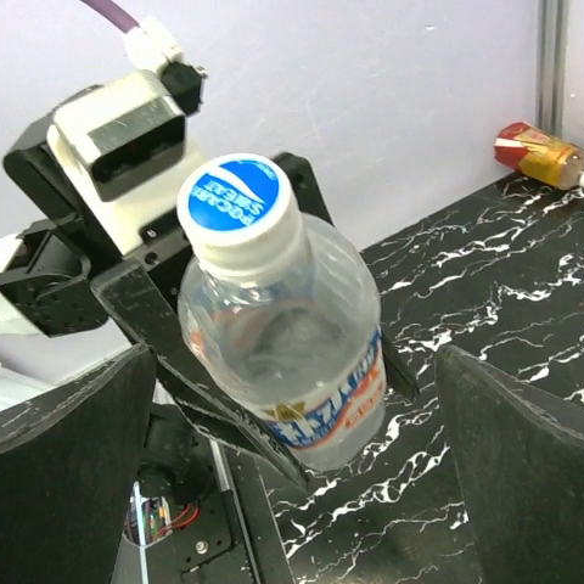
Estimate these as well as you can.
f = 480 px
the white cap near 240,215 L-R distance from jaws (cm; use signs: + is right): -1.4
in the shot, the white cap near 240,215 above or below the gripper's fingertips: above
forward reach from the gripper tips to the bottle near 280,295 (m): 0.008
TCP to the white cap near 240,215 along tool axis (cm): 1.0
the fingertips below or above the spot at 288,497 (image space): above
